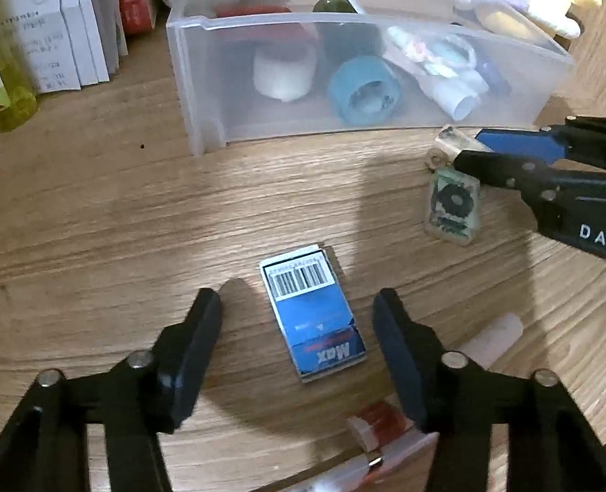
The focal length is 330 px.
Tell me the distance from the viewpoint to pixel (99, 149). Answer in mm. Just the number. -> 165
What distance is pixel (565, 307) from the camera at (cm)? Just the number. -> 13.7
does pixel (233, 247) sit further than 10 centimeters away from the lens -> Yes
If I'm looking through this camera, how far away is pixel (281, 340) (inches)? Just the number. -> 4.9
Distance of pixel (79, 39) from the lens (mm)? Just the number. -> 158
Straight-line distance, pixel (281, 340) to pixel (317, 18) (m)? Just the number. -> 0.130
